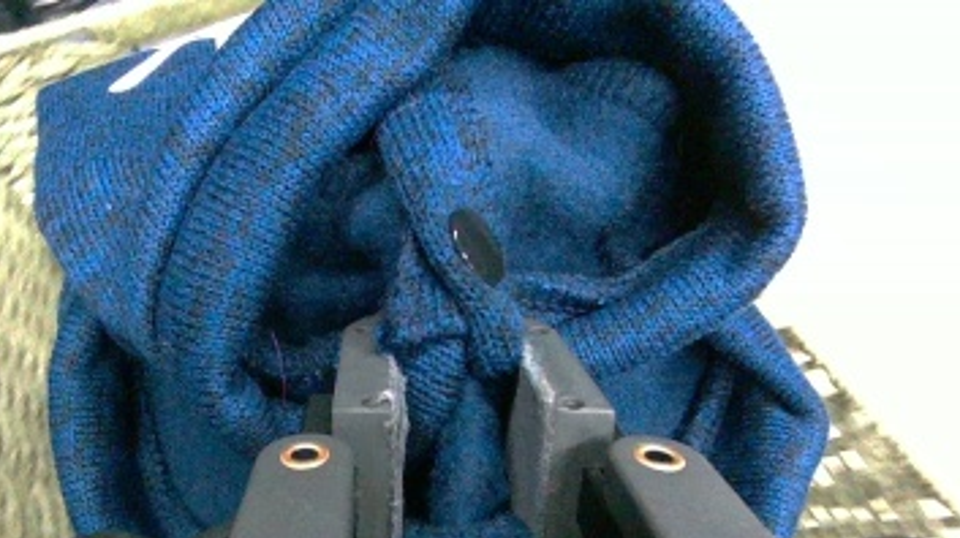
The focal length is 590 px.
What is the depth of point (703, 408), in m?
0.116
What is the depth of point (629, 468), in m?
0.067
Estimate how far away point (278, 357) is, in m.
0.101
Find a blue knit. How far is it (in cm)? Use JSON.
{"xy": [580, 150], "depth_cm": 10.0}
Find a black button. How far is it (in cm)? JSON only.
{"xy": [477, 248], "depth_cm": 9.0}
